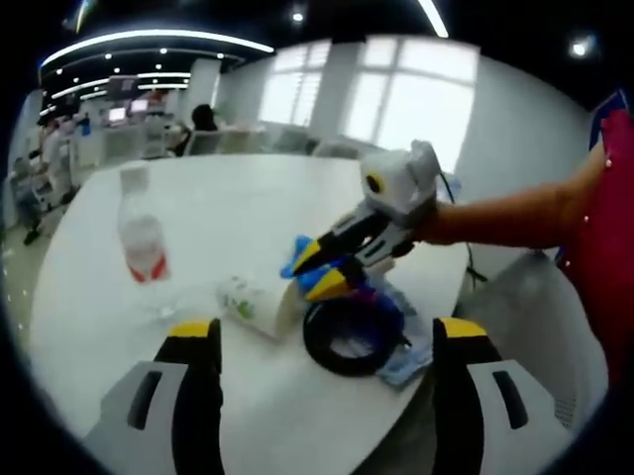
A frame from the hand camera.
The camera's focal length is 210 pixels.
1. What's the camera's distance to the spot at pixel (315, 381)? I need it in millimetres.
177 millimetres
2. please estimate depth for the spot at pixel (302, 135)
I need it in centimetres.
259.2 centimetres
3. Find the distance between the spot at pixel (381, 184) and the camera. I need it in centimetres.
19.3 centimetres
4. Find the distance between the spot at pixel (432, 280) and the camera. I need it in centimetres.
39.0 centimetres
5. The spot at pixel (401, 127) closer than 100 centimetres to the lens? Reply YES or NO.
NO
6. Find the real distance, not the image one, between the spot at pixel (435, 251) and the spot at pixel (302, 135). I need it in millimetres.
2552 millimetres
